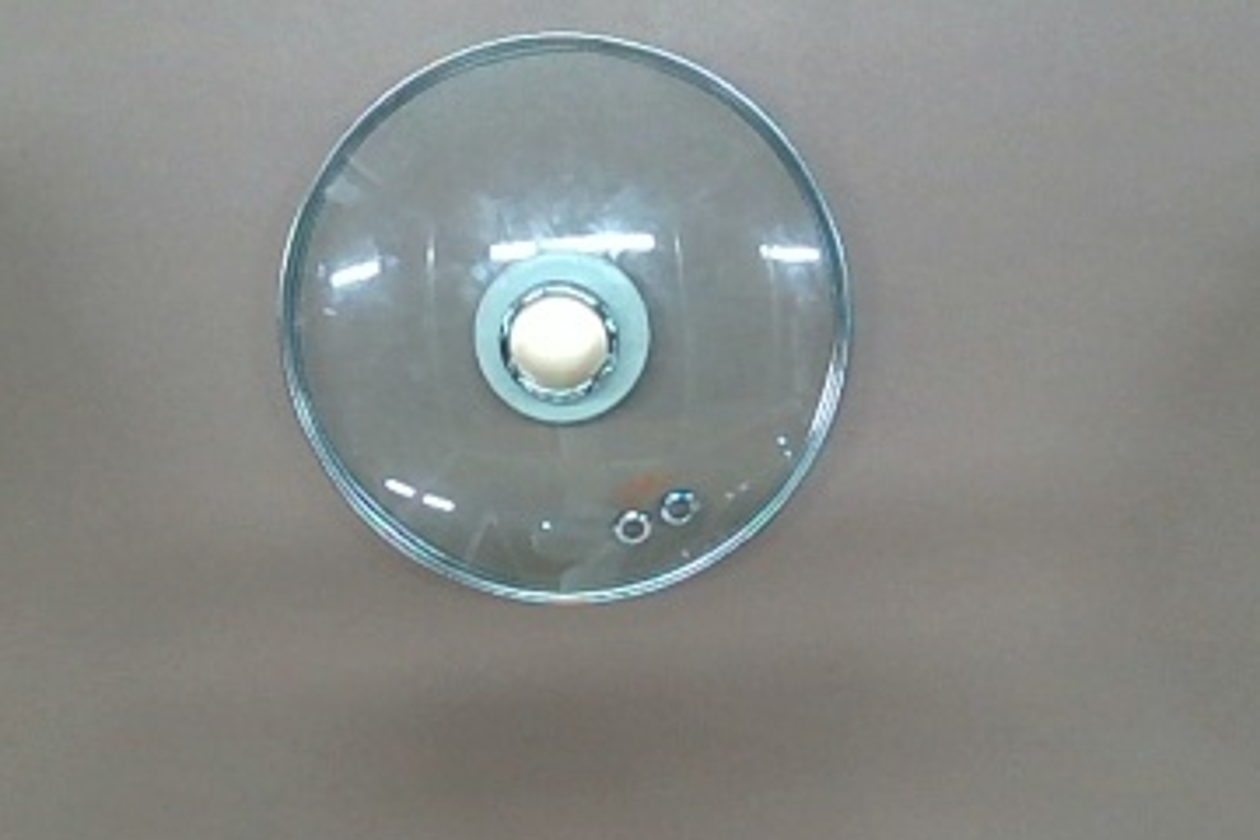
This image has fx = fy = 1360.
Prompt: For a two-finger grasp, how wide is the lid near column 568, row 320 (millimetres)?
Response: approximately 237 mm

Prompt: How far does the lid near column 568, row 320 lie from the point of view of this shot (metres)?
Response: approximately 0.53 m

